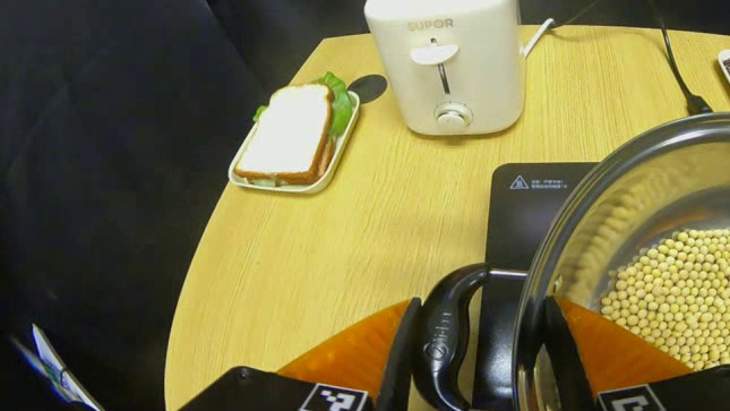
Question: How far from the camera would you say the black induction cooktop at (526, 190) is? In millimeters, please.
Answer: I'd estimate 225 mm.

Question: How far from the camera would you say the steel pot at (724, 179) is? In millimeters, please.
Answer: I'd estimate 133 mm.

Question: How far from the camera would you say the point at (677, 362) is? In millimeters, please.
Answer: I'd estimate 68 mm.

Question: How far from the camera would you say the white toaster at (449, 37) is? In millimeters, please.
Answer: I'd estimate 221 mm.

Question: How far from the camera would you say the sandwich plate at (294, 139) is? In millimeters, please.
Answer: I'd estimate 338 mm.

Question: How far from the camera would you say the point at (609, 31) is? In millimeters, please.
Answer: I'd estimate 341 mm.

